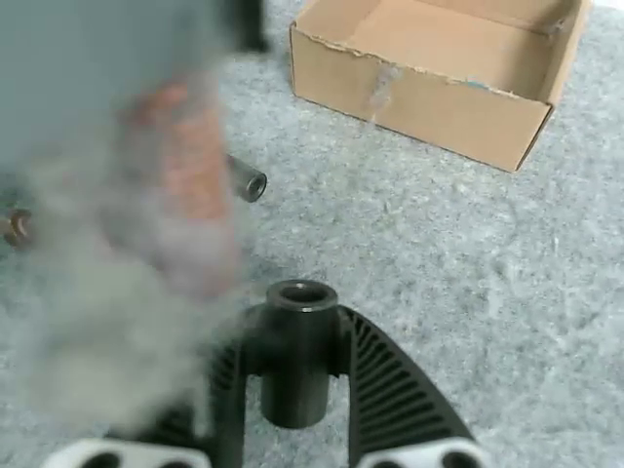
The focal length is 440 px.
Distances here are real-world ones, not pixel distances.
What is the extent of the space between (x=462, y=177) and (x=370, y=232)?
2.69 inches

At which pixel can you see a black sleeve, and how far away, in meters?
[295,367], 0.105 meters

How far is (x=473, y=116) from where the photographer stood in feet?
0.773

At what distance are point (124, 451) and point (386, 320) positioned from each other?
0.492 ft

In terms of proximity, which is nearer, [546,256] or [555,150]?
[546,256]

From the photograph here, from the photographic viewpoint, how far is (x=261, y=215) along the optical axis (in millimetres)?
239

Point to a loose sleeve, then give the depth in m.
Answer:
[250, 184], 0.235 m

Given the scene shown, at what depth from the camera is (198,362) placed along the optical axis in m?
0.097

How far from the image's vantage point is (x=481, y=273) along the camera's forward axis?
0.725 feet

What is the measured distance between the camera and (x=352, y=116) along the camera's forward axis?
0.905 ft

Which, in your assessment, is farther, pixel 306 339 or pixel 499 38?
pixel 499 38

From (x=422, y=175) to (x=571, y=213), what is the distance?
3.26 inches

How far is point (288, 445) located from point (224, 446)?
0.111 metres

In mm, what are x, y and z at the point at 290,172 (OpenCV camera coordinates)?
(-20, -36, 257)

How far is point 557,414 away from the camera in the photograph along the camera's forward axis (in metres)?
0.184

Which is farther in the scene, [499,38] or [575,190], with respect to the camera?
[499,38]

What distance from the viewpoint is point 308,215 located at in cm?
24.0

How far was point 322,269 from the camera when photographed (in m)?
0.221

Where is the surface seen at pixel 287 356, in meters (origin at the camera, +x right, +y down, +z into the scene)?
(-0.009, 0.029, 0.104)
